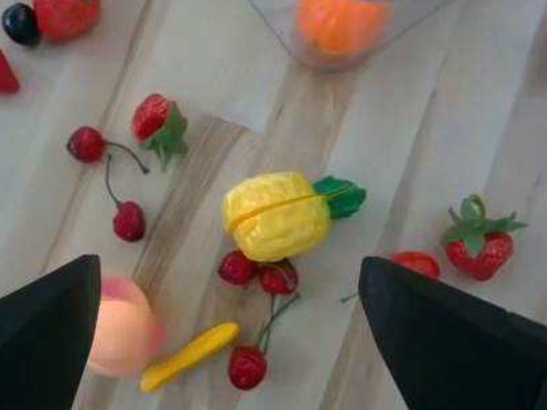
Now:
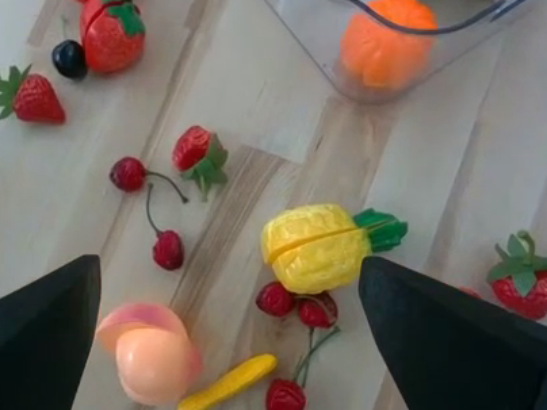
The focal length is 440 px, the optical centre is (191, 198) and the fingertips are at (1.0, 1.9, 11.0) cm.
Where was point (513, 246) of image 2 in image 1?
[466, 210]
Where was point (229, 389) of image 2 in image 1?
[192, 357]
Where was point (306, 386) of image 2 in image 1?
[268, 352]
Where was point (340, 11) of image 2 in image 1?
out of view
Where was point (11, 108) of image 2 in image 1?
out of view
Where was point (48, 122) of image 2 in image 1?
[0, 91]
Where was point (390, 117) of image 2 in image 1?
[350, 84]
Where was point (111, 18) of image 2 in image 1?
out of view
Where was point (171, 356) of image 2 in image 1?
[133, 328]
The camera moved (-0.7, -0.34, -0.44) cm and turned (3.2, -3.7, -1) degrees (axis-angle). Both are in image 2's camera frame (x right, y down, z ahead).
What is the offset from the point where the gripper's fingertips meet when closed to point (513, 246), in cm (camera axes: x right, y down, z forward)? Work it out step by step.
Match in image 1: (466, 210)
Lens distortion: small
Without the rotation = (466, 210) rotated by (-3.2, 3.7, 1) degrees = (508, 241)
Parallax in x = 508 - 513 = -5 px, too small to triangulate
Depth by eye ≈ 23.1 cm
Right of the camera ≈ 17.1 cm
Down from the camera ≈ 2.6 cm
Offset = (right, down, depth) - fingertips = (17.1, 2.6, 23.1) - (1.0, 1.9, 11.0) = (16.1, 0.7, 12.1) cm
Would closing now pinch that exact spot? no
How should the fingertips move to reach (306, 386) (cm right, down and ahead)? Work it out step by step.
Match in image 1: (268, 352)
Lens distortion: small
Without the rotation = (268, 352) rotated by (-3.2, 3.7, 1) degrees = (297, 384)
Parallax in x = 297 - 306 = -9 px, too small to triangulate
Depth by eye ≈ 25.4 cm
Right of the camera ≈ 6.7 cm
Down from the camera ≈ 11.0 cm
Offset = (right, down, depth) - fingertips = (6.7, 11.0, 25.4) - (1.0, 1.9, 11.0) = (5.7, 9.1, 14.4) cm
Would closing now pinch that exact spot? no
